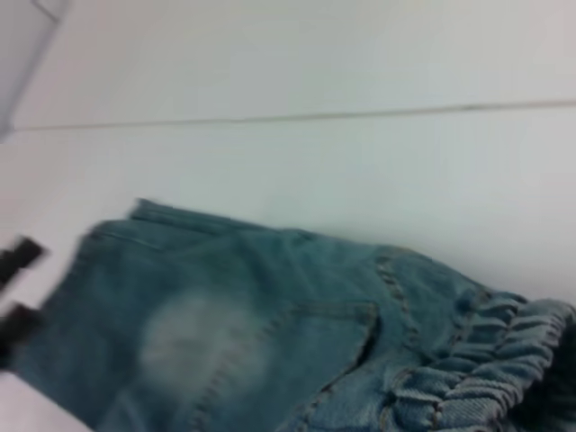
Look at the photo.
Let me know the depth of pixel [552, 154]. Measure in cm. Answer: about 34.1 cm
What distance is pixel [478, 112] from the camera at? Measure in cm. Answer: about 38.1 cm
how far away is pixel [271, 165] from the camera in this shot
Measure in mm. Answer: about 469 mm
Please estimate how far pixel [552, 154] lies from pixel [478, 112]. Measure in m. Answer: about 0.061 m
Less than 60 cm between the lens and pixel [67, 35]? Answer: no
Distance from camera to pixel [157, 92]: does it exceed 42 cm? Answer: yes
